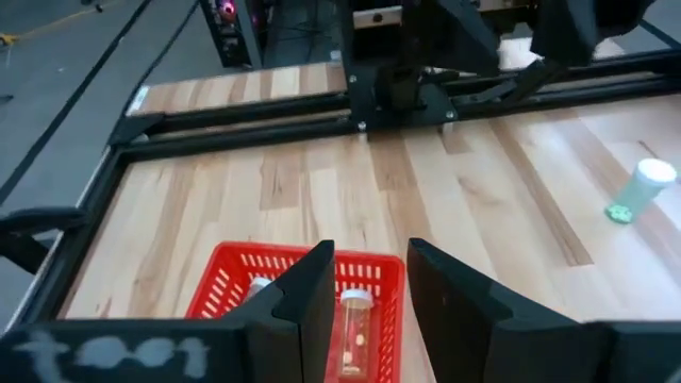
fingertips to the basket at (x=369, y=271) (centimeters):
17.0
side shift to align with the bottle at (x=653, y=176) (centimeters):
24.8 to the right
forward gap from the jaw tips along the approach axis to the bottle at (x=653, y=176) (centimeters):
17.7
